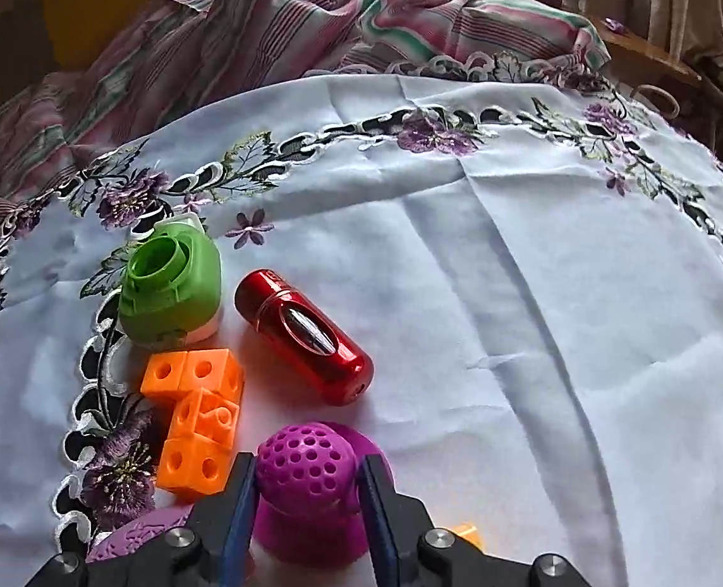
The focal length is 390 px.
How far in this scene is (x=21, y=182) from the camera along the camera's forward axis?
39.4 centimetres

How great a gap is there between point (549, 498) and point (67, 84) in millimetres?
883

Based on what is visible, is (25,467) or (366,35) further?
(366,35)

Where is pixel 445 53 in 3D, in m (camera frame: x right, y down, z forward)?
(0.091, -0.246, 0.334)

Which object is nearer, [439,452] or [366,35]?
[439,452]

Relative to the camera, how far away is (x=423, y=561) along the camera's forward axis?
0.07 metres

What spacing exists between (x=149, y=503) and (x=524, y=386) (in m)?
0.16

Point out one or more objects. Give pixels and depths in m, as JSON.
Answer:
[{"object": "purple perforated toy", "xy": [309, 480], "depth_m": 0.099}, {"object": "red cylinder", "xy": [304, 335], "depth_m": 0.147}, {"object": "embroidered cloth", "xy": [537, 311], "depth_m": 0.170}]

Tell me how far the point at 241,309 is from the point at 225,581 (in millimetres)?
120

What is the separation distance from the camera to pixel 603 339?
159 millimetres

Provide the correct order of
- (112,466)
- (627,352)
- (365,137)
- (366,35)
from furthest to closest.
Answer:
(366,35) → (365,137) → (627,352) → (112,466)

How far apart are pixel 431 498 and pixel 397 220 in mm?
143

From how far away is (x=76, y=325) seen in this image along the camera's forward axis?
18.3cm

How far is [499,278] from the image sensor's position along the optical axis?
0.18m

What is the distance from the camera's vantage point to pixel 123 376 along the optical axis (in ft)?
0.53

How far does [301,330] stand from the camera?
0.485 ft

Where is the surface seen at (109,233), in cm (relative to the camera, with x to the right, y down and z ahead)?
(-17.4, -5.0, 23.2)

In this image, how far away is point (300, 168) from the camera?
24.9 cm
